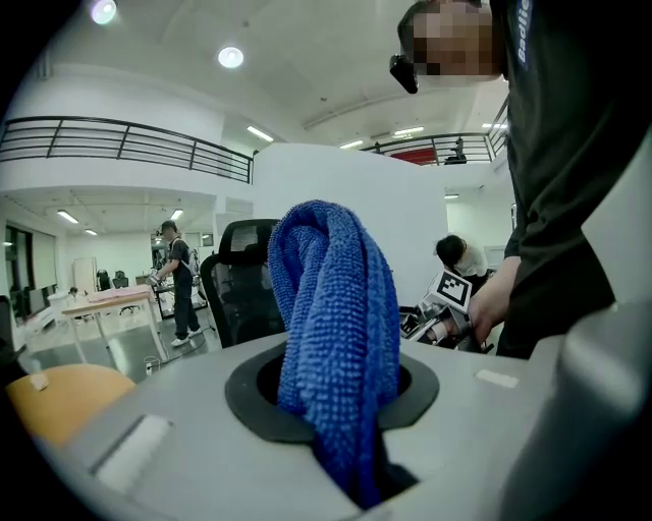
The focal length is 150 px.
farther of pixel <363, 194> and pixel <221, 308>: pixel <363, 194>
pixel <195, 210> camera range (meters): 3.11
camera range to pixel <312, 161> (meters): 2.52
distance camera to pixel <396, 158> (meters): 3.11
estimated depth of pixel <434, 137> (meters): 2.67
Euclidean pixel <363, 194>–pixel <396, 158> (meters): 2.02
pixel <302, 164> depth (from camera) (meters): 2.63
